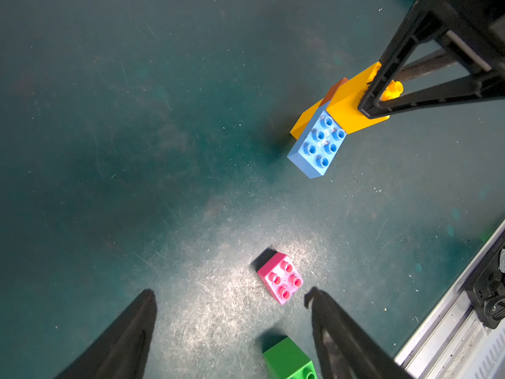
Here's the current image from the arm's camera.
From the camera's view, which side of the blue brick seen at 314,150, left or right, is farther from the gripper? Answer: right
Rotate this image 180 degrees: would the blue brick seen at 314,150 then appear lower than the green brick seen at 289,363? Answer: yes
